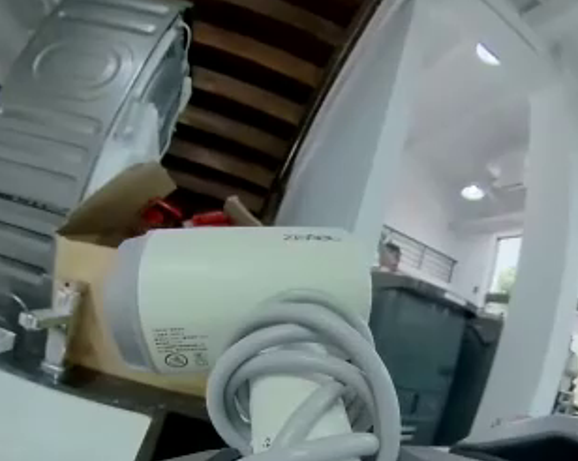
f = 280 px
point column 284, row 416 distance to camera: 7.0cm
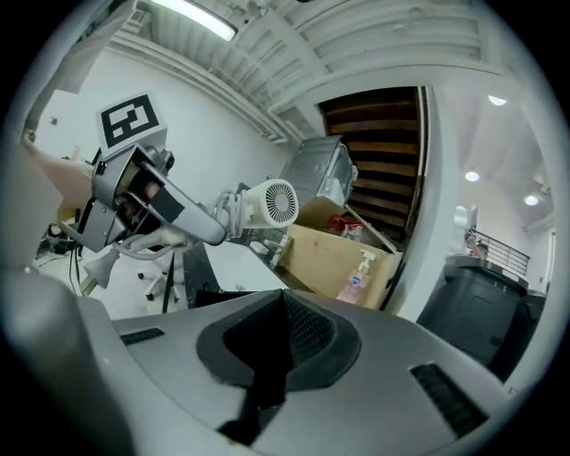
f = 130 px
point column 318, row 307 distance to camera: 7.7cm
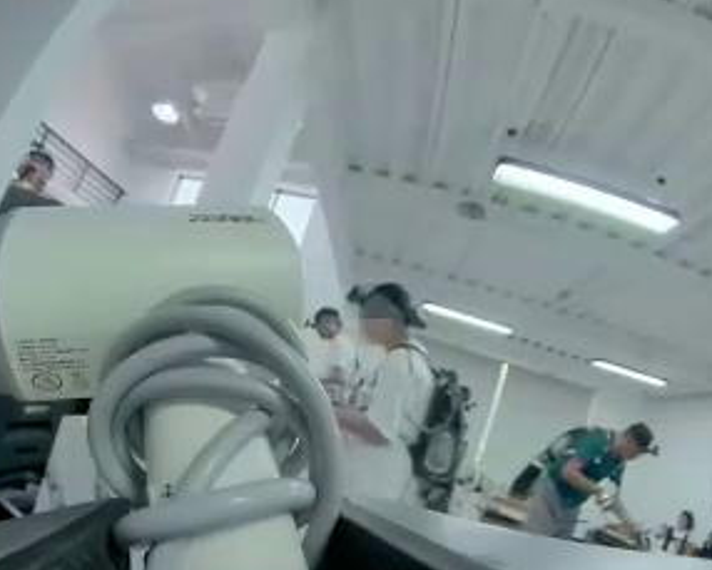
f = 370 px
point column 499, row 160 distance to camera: 226.2cm
